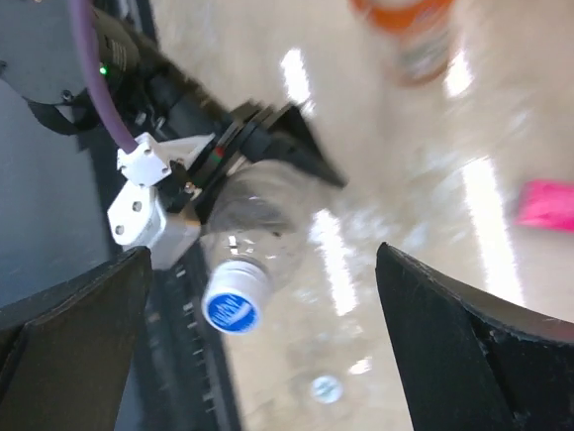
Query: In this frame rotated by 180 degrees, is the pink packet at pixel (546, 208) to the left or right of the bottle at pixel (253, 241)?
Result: left
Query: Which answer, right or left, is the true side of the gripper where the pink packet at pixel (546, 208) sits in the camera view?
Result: right
